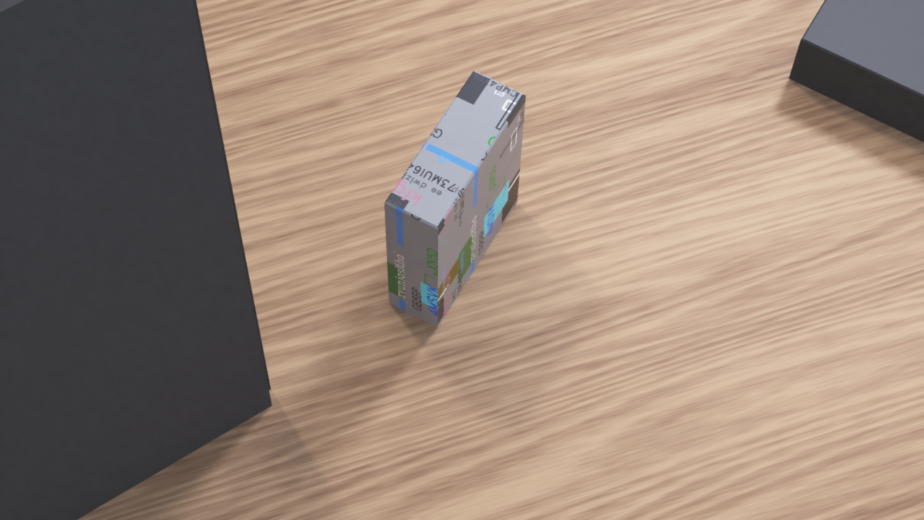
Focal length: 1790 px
### What's the extra depth of the box at 454,198 beyond the point at 113,3? Reply in plain English.
The depth gap between the point at 113,3 and the farther box at 454,198 is 21.8 centimetres.

### In this image, which is closer: the point at 138,339 or the point at 391,172? Reply in plain English.
Of the point at 138,339 and the point at 391,172, nearest the camera position is the point at 138,339.

### What's the spatial distance between the point at 203,397 and the point at 391,172? Reply in plain English.
The distance separating the point at 203,397 and the point at 391,172 is roughly 15.5 centimetres.

### Looking at this photo, what's the depth of the point at 102,423? Reply in plain English.
The photo places the point at 102,423 at a depth of 68.2 centimetres.

### Please tell me the depth of the point at 458,282 as seen from the camera. Reply in plain English.
From the viewpoint of this photo, the point at 458,282 is 77.7 centimetres away.

### Give the depth of the point at 203,397 relative to the camera. Reply in plain English.
The scene depth at the point at 203,397 is 71.7 centimetres.

### How far does the point at 401,339 lie from the point of view of this shot? Reply in plain English.
As far as I can tell, the point at 401,339 is 77.7 centimetres from the camera.

### Give an estimate of the distance between the box at 454,198 and the point at 458,282. Reply in plain English.
The box at 454,198 and the point at 458,282 sit about 7.6 centimetres from each other.

